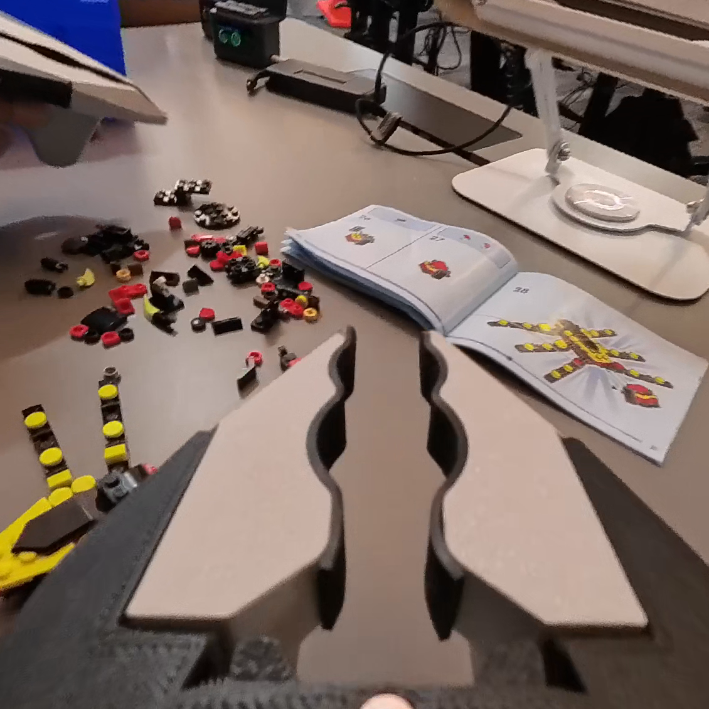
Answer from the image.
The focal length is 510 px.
From the viewpoint of this photo, the spider model at pixel <21, 539> is 7 in away.
Pixel <534, 467> sits 3 in from the camera.
Pixel <307, 258> appears at a camera distance of 14 in.
